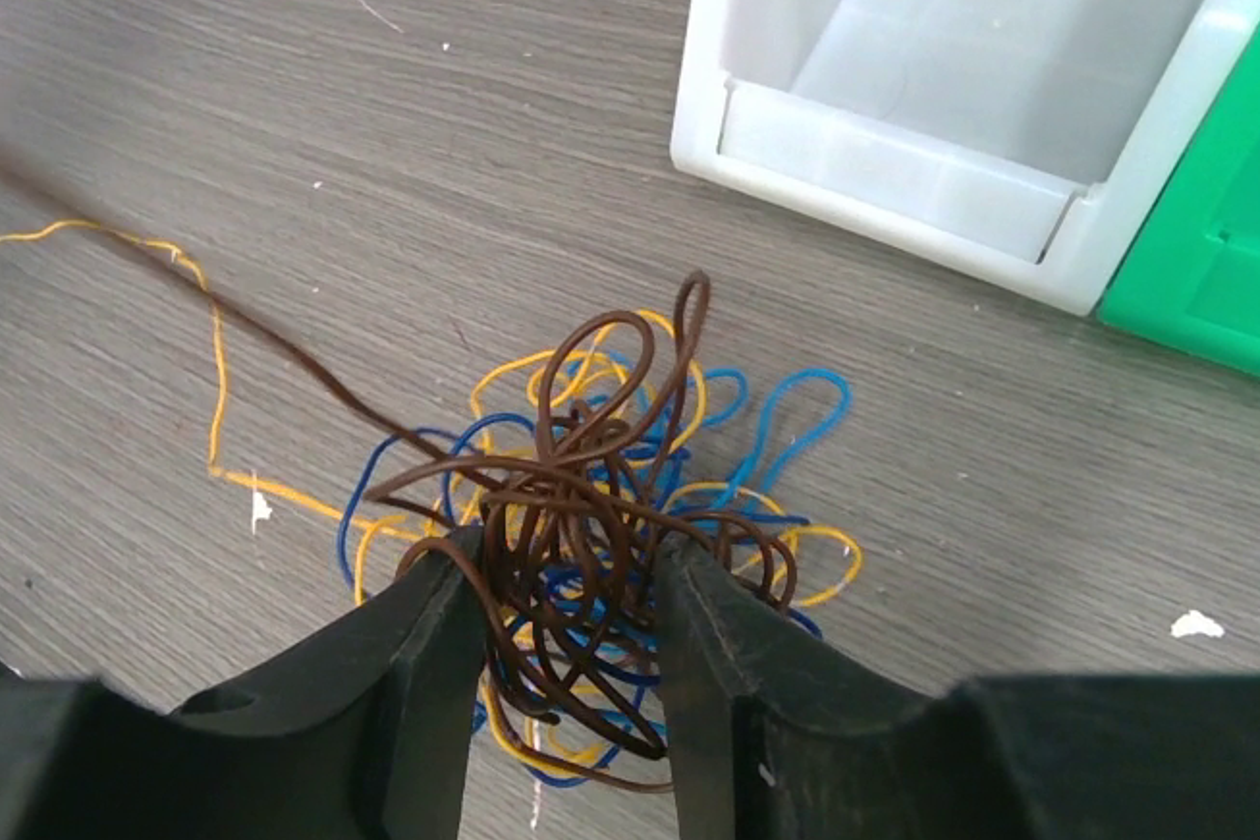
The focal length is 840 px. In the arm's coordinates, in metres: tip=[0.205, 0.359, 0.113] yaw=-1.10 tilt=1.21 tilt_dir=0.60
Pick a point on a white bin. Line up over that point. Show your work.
White bin: pixel (954, 111)
Where the gripper would land: (569, 550)
Error right in the picture ≈ 0.090 m
Error up in the picture ≈ 0.145 m
Picture right, in the arm's axes = (cos(yaw), sin(yaw)) = (cos(-1.10), sin(-1.10)) = (0.454, -0.891)
Picture up, in the arm's axes = (-sin(yaw), cos(yaw)) = (0.891, 0.454)
Move = error right × picture right + error up × picture up = 0.090 × (0.454, -0.891) + 0.145 × (0.891, 0.454) = (0.170, -0.014) m
New position = tip + move = (0.205, 0.359) + (0.170, -0.014) = (0.375, 0.345) m
Distance to move = √(0.170² + (-0.014)²) = 0.171 m
Already lined up (within 0.02 m)? 0.171 ≥ 0.02, so no
